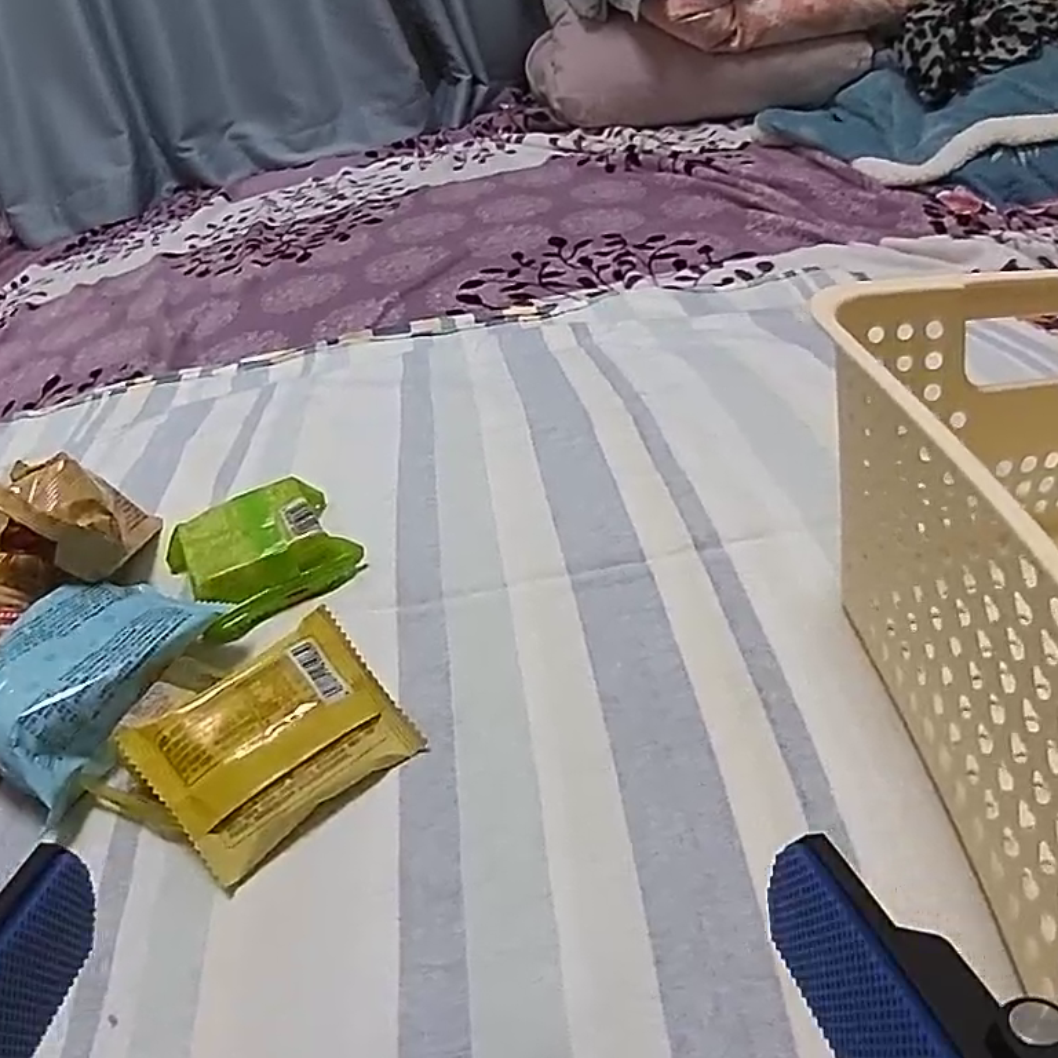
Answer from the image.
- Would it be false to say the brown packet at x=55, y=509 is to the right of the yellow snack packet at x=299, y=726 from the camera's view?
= yes
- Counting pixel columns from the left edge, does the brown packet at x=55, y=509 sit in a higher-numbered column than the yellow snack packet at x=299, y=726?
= no
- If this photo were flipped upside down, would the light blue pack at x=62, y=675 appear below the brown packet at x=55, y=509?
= no
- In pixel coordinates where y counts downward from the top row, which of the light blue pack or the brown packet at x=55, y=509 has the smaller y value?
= the brown packet
